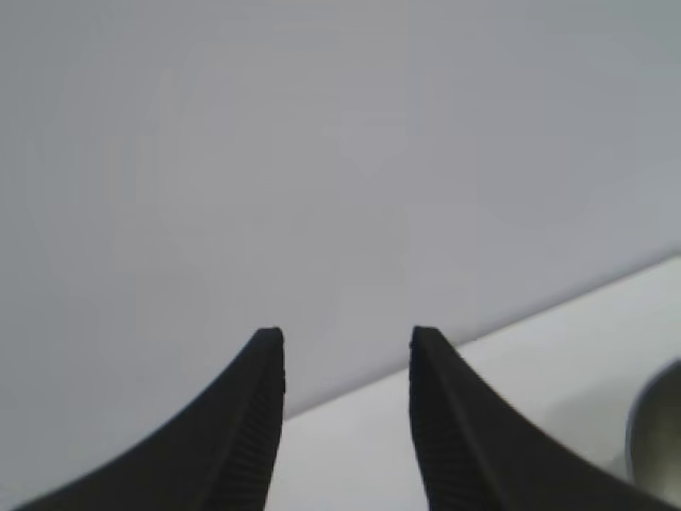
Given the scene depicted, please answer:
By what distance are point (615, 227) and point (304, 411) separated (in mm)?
309

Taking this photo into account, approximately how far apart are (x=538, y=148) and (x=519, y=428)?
36.9 cm

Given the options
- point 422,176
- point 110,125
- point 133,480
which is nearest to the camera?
point 133,480

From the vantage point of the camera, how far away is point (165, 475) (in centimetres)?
6.7

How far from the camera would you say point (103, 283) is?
1.129 feet

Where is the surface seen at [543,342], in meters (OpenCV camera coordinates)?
(0.164, 0.084, 0.461)

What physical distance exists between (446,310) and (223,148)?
0.774ft

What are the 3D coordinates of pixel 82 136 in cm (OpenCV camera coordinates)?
(-14.8, -5.8, 30.9)

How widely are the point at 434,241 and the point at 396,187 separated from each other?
0.063m

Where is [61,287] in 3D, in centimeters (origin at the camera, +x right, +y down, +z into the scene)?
(-17.2, 2.8, 33.4)

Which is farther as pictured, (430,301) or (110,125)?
(430,301)

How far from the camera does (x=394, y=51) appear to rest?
35.1 cm

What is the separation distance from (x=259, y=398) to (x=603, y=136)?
409 millimetres

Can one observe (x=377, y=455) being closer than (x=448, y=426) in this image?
No

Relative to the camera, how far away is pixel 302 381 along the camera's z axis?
1.473ft

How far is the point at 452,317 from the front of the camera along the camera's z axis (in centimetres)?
47.2

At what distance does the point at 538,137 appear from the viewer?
41.1 cm

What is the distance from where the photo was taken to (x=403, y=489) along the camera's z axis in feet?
1.207

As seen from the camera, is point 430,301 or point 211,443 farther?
point 430,301

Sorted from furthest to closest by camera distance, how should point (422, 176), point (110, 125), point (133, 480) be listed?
point (422, 176) → point (110, 125) → point (133, 480)

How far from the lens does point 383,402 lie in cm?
43.3

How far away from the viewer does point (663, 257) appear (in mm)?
522

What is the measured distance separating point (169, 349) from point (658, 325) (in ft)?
1.284
